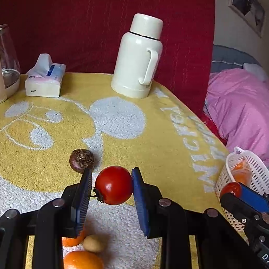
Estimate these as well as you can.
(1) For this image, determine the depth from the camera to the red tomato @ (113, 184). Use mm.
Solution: ~109 mm
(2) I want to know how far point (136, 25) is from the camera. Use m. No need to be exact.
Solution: ~0.36 m
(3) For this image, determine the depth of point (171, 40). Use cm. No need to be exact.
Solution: ~94 cm
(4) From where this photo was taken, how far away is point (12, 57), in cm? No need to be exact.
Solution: ~29 cm
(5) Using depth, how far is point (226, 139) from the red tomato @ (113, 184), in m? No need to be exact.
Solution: ~1.25 m
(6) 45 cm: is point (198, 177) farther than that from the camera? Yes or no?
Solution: no
